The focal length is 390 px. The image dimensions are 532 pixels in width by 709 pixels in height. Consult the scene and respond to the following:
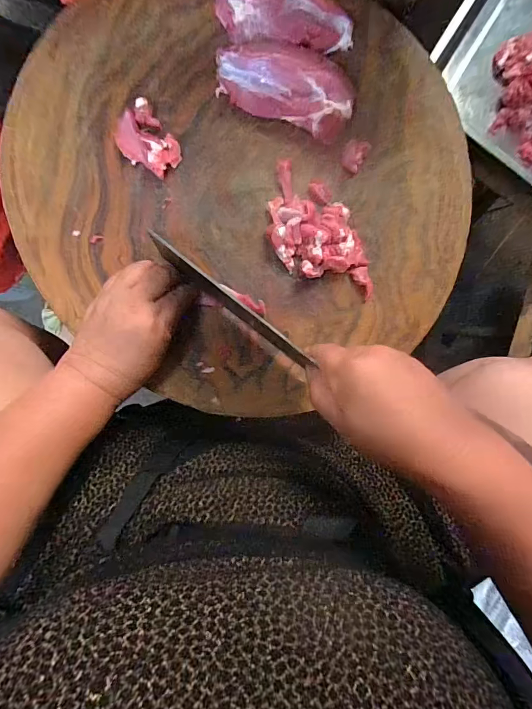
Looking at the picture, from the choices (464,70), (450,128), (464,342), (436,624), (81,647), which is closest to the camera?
(81,647)

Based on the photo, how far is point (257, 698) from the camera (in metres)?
0.164

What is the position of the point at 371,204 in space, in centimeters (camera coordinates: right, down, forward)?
(11.0, -15.7, 40.8)

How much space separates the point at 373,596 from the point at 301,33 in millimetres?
474

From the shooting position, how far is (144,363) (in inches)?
12.66

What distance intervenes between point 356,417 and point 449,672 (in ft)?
0.451

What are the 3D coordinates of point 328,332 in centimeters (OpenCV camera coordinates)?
(6.6, -2.3, 40.7)

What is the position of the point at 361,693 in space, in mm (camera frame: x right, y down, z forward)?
(42, 148, 169)

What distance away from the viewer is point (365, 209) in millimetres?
408

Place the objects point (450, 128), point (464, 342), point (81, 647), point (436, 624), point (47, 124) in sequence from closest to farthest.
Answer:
point (81, 647) < point (436, 624) < point (47, 124) < point (450, 128) < point (464, 342)

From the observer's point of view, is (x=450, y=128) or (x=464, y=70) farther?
(x=464, y=70)

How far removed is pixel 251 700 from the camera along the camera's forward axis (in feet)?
0.536

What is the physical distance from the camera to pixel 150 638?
17.5 cm

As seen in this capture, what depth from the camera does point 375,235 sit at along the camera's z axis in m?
0.410

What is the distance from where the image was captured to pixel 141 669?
0.166m

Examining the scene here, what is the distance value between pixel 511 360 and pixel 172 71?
46.6 cm

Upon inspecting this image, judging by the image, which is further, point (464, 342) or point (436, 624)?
point (464, 342)

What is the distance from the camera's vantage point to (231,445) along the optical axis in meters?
0.381

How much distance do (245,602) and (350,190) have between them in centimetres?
37.9

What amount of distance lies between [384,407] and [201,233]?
24.9cm

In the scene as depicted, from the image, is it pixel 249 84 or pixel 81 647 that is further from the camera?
pixel 249 84

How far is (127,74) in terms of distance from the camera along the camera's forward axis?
0.381 m

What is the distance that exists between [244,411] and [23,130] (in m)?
0.335
